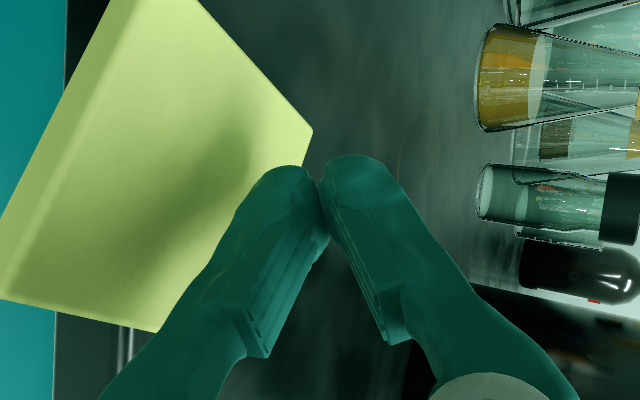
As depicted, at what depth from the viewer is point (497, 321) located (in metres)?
0.075

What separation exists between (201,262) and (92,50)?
0.184 ft

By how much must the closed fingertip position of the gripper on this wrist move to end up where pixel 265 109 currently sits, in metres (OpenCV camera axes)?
(-0.017, -0.025, 0.020)

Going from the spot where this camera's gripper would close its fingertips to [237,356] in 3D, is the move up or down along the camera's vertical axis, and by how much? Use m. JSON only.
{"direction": "down", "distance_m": 0.031}

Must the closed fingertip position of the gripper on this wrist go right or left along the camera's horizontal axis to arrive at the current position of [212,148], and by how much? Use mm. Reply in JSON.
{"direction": "left", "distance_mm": 29}

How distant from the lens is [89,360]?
13.2 cm

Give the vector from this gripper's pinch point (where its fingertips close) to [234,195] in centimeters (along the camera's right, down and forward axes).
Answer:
(-2.5, 0.0, 1.3)

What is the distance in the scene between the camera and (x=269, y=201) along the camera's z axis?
10.8cm

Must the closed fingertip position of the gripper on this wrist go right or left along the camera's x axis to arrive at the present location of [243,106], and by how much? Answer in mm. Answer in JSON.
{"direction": "left", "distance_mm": 22}

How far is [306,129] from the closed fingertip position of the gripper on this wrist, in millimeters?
45

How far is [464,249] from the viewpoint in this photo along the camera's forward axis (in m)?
0.411

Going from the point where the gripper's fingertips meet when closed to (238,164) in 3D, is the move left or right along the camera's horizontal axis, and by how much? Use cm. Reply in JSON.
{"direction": "left", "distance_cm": 2.4}

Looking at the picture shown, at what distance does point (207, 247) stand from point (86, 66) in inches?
2.04

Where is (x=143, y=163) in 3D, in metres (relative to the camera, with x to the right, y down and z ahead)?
(-0.038, -0.008, 0.109)

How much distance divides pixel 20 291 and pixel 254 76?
3.05 inches

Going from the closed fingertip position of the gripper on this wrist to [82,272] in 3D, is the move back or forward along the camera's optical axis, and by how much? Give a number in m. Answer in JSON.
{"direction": "back", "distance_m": 0.023}

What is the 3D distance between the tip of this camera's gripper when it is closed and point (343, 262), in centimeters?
10.7

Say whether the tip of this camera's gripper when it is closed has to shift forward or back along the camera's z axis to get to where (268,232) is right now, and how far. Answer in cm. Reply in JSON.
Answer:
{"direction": "back", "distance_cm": 2.0}

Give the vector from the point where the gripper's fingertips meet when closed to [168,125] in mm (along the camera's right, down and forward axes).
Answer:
(-36, -16, -10)

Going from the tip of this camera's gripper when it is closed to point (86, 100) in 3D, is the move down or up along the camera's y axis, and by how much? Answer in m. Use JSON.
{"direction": "up", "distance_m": 0.018}
